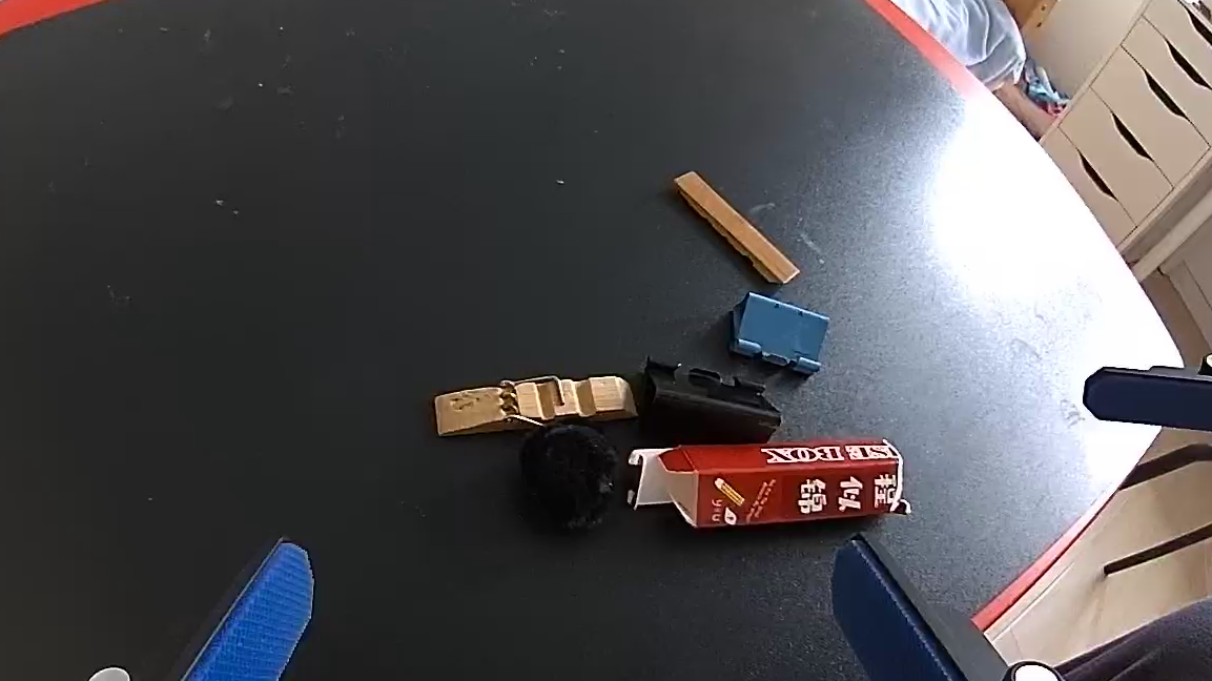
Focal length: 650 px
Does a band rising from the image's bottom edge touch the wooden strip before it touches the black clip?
no

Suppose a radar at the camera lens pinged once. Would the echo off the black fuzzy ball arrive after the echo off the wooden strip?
no

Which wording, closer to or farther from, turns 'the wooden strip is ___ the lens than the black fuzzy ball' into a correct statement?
farther from

